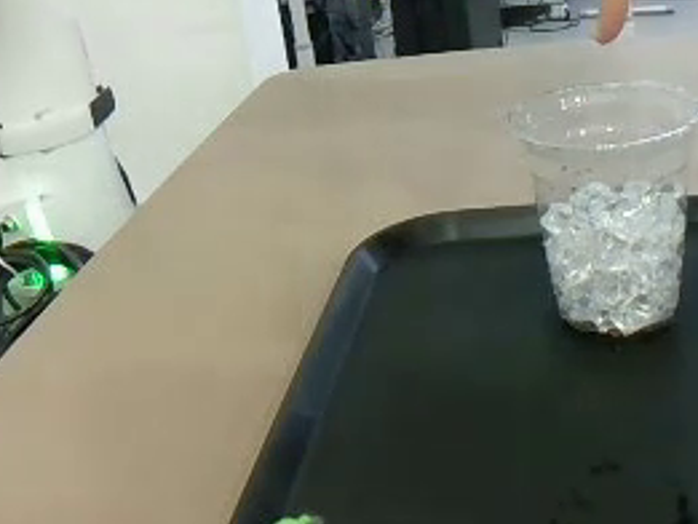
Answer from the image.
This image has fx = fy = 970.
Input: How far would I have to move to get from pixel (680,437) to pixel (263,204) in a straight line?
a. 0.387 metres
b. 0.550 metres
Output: a
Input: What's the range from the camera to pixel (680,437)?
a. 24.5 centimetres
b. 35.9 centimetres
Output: b
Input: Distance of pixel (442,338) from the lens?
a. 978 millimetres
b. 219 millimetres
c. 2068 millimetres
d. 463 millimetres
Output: d
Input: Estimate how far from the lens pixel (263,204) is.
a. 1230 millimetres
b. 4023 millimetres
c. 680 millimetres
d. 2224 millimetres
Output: c
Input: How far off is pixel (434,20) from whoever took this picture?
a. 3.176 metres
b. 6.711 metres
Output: a
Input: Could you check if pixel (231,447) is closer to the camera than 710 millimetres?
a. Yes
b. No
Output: a
